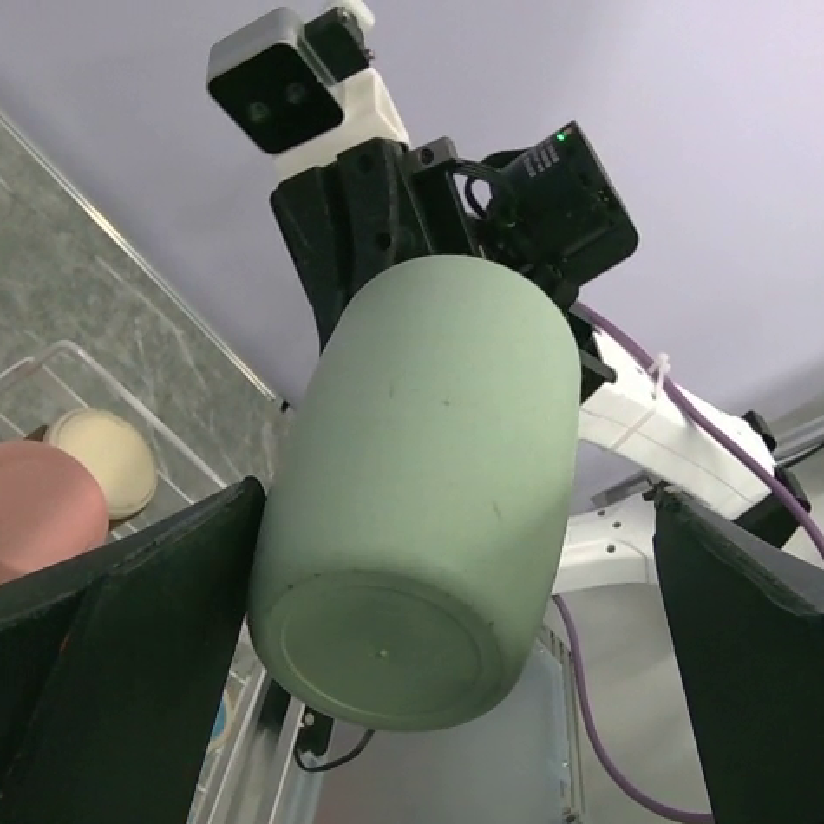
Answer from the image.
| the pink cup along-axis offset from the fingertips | 5.9cm. |
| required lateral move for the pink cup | Left. |
